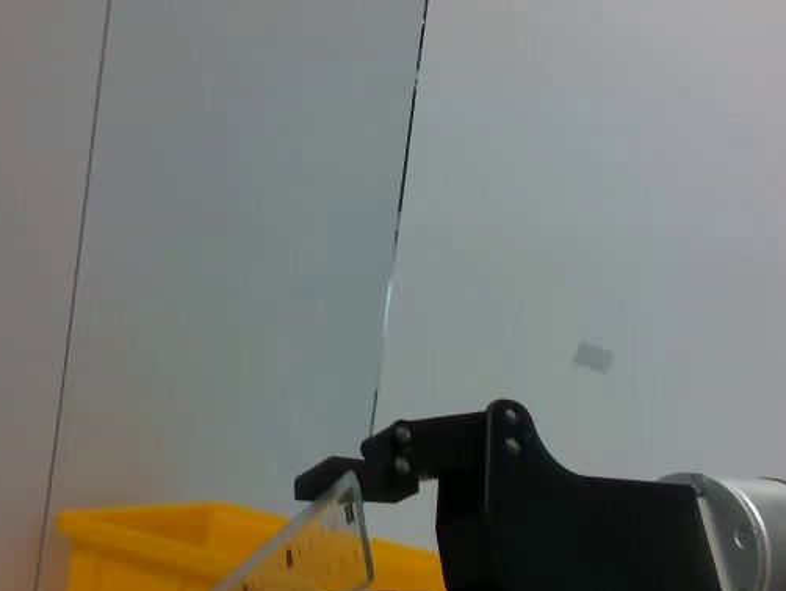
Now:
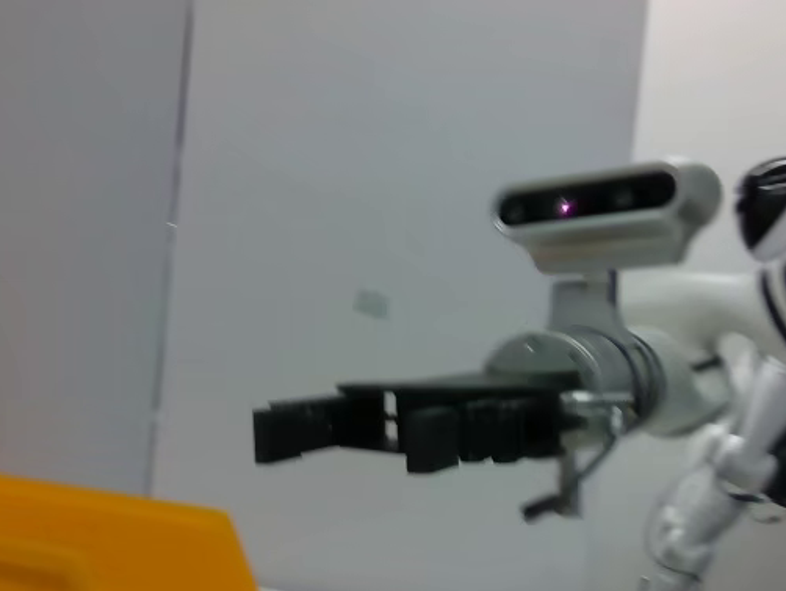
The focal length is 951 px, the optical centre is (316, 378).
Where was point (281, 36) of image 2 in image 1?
[511, 96]
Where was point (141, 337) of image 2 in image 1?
[361, 385]
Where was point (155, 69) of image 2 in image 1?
[388, 131]
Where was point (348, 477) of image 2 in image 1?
hidden
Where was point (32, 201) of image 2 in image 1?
[273, 253]
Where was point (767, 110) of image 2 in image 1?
out of view
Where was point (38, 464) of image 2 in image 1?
[264, 500]
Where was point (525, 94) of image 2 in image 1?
[770, 147]
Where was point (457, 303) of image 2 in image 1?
[690, 361]
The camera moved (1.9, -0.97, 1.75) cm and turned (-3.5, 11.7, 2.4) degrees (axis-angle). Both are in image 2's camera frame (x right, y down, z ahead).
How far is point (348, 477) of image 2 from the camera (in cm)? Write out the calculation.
Match in image 1: hidden, so can't triangulate
Estimated depth ~ 85.8 cm
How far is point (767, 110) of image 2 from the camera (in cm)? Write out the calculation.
Match in image 1: out of view, so can't triangulate
Estimated depth ~ 209.2 cm
